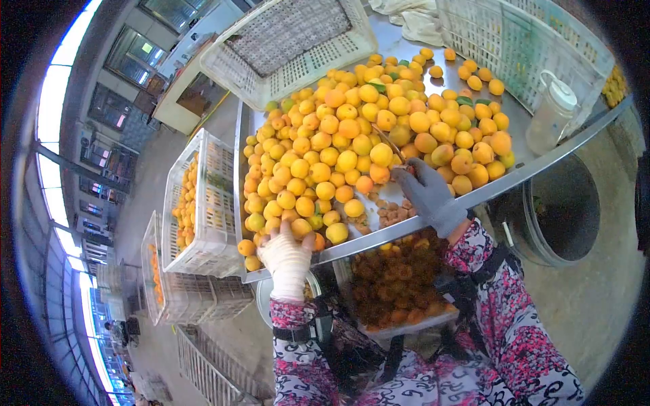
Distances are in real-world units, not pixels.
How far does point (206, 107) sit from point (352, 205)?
2470 millimetres

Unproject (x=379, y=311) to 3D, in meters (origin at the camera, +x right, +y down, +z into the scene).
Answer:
(0.115, 0.282, 0.484)

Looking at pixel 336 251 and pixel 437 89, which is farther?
pixel 437 89

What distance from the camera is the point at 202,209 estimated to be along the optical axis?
52.0cm

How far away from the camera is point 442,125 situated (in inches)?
13.79

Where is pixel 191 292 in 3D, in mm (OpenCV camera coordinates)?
(-600, 366, 647)

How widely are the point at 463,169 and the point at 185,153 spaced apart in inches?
39.18

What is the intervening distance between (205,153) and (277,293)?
1.934ft

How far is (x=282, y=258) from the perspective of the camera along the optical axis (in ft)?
1.148

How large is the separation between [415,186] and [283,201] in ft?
0.922

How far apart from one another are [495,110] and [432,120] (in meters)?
0.179

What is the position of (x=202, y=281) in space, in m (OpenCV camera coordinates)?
(-0.584, 0.339, 0.718)

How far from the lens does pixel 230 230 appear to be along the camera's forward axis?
0.612 metres

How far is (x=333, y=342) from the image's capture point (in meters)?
0.325

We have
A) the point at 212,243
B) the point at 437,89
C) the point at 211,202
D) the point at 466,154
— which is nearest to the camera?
the point at 466,154

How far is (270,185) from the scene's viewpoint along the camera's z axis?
1.573 ft

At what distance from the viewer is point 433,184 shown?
0.858 feet

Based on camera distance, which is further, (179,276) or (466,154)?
(179,276)

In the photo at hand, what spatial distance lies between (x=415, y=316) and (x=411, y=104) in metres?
0.504

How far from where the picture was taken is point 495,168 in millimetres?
314

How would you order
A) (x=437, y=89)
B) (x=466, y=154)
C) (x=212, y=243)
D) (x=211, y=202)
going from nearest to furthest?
(x=466, y=154), (x=437, y=89), (x=212, y=243), (x=211, y=202)

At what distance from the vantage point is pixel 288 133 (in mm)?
544
